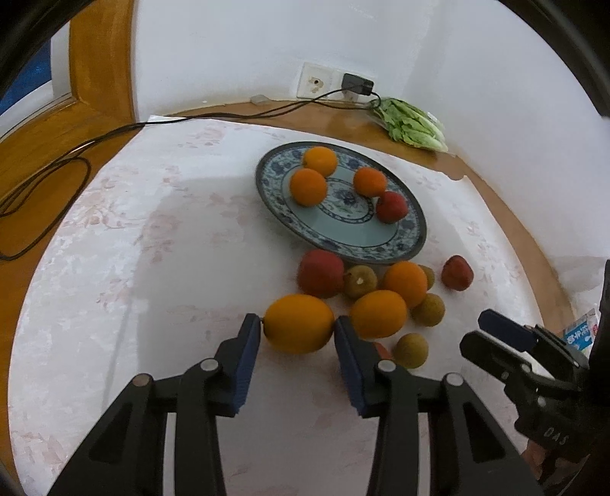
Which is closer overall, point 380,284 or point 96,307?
point 96,307

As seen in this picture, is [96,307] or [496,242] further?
[496,242]

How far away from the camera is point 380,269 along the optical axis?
0.577 feet

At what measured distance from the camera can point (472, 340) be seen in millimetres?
107

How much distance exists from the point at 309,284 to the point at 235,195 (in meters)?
0.112

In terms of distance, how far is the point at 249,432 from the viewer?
0.100 m

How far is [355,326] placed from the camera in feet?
0.445

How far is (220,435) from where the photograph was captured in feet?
0.312

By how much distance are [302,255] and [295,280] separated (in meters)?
0.023

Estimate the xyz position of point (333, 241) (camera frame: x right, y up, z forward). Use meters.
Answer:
(0.030, 0.015, 0.182)

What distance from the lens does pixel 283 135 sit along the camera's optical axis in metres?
0.301

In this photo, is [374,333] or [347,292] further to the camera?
[347,292]

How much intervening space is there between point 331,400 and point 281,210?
0.143 m

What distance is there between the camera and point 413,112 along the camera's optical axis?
39.0 cm

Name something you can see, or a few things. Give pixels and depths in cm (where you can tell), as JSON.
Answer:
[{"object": "wall socket", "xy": [315, 81], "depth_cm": 40.2}, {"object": "orange", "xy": [299, 322], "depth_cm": 11.2}, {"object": "black cable", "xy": [114, 134]}, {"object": "small carton", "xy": [579, 332]}, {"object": "blue-patterned plate", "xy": [343, 240], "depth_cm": 18.7}, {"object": "red apple", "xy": [391, 207], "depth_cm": 20.1}]

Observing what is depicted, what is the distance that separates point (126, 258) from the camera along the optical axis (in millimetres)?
139

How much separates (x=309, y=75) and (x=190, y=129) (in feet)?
0.982

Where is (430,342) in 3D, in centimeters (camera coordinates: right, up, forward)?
(10.6, -6.4, 15.5)
